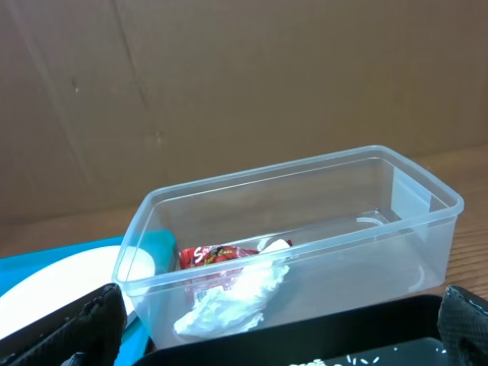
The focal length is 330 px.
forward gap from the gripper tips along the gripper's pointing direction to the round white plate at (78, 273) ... 260mm.
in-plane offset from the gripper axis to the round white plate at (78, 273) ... 262mm left / 212mm down.
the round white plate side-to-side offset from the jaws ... 262mm left.
